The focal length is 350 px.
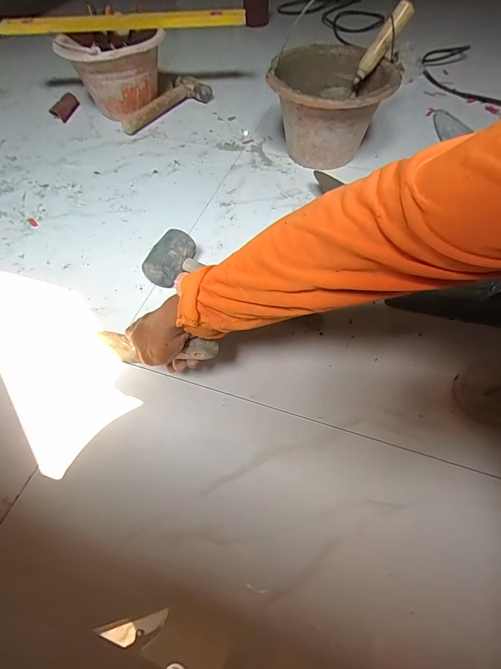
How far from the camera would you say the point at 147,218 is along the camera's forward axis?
0.71 metres

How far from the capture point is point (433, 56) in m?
1.11

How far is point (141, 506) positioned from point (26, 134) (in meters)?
1.05

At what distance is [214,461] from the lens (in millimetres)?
435

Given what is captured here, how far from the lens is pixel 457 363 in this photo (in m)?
0.51

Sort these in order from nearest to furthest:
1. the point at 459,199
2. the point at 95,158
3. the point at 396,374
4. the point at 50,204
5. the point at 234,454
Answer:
1. the point at 459,199
2. the point at 234,454
3. the point at 396,374
4. the point at 50,204
5. the point at 95,158

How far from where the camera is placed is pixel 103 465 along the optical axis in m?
0.43

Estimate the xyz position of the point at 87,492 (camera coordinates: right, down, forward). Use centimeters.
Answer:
(-19.3, 18.7, 41.5)

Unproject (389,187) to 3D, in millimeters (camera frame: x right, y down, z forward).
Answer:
(88, -93, 222)

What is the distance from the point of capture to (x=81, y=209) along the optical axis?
0.74m

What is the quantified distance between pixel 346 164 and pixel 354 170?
0.91 inches

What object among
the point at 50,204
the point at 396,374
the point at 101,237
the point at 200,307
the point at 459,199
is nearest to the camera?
the point at 459,199

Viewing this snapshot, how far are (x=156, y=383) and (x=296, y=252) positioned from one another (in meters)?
0.32

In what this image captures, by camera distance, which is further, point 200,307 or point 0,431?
point 0,431

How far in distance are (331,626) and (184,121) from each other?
1081 mm

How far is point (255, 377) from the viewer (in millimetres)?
497

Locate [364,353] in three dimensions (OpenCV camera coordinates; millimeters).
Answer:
(168, 28, 515)

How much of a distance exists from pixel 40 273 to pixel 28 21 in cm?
77.6

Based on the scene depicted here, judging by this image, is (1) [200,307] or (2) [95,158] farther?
(2) [95,158]

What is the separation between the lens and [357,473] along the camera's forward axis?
1.379 feet

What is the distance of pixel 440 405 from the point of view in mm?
472

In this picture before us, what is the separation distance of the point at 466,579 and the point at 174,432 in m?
0.35

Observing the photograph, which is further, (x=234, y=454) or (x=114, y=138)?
(x=114, y=138)
